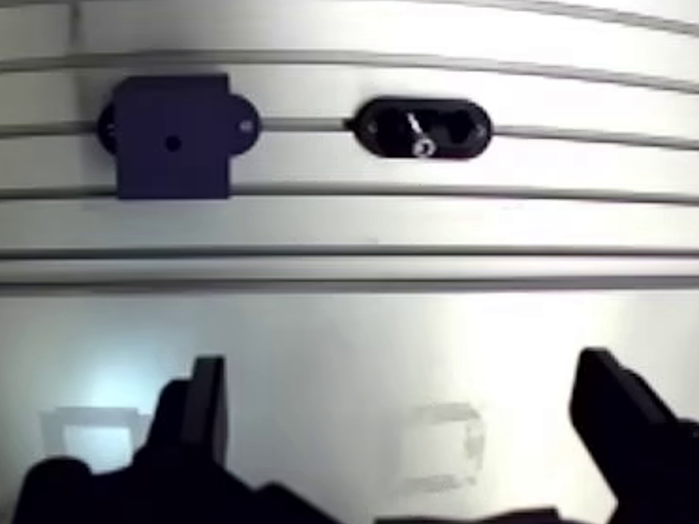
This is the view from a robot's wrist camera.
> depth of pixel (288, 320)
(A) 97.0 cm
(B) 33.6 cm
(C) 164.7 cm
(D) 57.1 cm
(D)
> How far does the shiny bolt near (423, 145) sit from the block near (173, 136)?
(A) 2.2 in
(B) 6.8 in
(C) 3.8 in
(B)
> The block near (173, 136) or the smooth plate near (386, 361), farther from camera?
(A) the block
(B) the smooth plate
(B)
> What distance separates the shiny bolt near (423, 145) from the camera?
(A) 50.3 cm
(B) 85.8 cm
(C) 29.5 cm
(A)
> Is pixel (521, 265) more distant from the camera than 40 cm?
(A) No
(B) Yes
(B)
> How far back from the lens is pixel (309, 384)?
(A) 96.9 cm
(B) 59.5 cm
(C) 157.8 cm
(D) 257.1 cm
(B)
